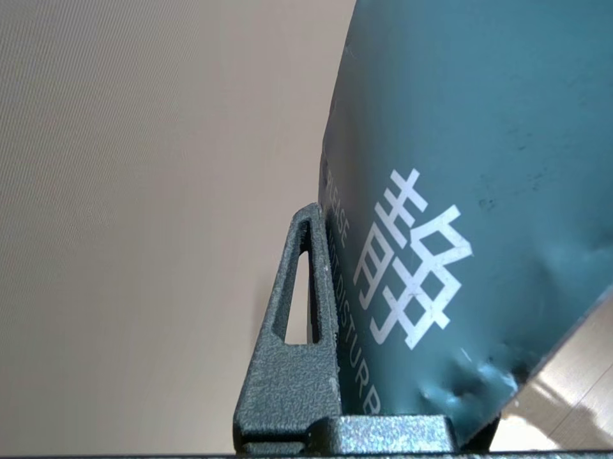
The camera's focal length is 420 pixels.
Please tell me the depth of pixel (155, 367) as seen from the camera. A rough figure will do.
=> Roughly 448 millimetres.
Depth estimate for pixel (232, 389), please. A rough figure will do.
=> Roughly 596 millimetres.
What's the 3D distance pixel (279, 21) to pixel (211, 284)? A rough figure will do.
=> Roughly 257 millimetres.
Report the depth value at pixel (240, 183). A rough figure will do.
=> Roughly 377 millimetres.
